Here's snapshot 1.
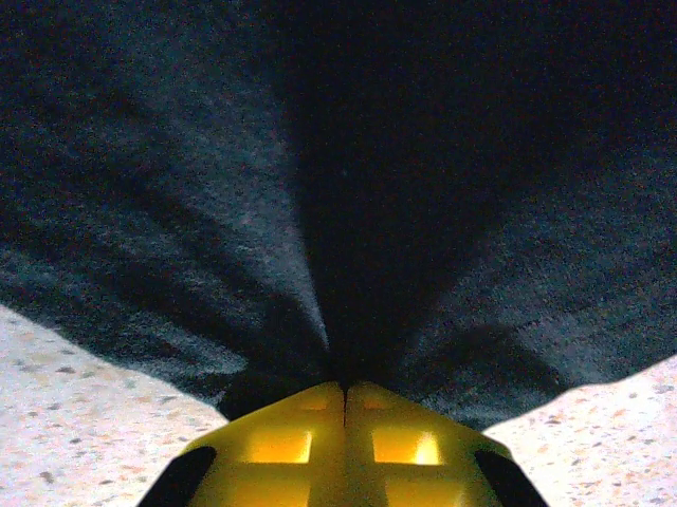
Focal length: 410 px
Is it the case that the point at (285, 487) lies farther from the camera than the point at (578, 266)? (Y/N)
N.
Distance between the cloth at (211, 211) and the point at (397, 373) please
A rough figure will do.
5 centimetres.
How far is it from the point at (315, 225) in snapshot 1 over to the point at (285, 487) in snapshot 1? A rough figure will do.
4 centimetres.
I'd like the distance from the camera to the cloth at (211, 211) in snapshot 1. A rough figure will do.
7 centimetres.
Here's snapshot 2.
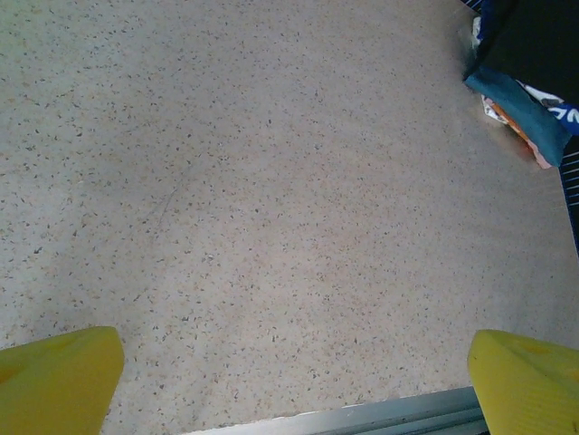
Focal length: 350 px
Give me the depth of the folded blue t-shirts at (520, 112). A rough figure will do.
62 centimetres.
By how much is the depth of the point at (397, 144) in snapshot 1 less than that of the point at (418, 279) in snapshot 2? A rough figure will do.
38 centimetres.
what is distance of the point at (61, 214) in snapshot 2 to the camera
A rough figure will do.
27 centimetres.
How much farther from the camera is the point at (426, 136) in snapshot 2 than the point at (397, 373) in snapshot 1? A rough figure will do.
44 centimetres.
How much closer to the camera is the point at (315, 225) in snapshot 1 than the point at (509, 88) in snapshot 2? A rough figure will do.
54 centimetres.
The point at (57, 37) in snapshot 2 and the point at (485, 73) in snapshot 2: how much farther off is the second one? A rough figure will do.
32 centimetres.
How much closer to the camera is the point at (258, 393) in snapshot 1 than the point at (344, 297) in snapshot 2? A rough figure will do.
29 centimetres.
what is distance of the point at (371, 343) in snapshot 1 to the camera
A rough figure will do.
9 centimetres.
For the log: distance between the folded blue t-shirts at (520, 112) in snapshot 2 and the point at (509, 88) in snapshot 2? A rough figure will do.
5 centimetres.
